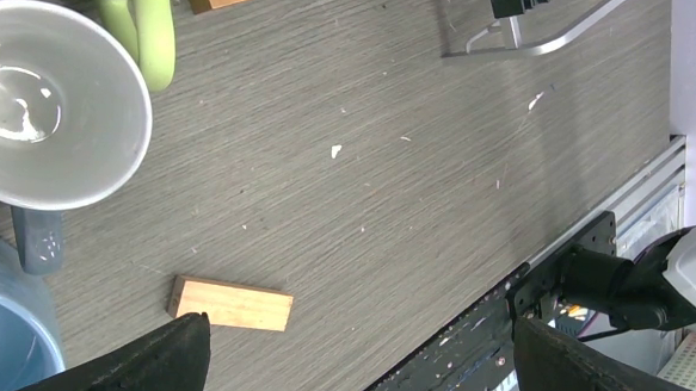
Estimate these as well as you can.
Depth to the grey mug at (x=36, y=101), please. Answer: About 234 mm.
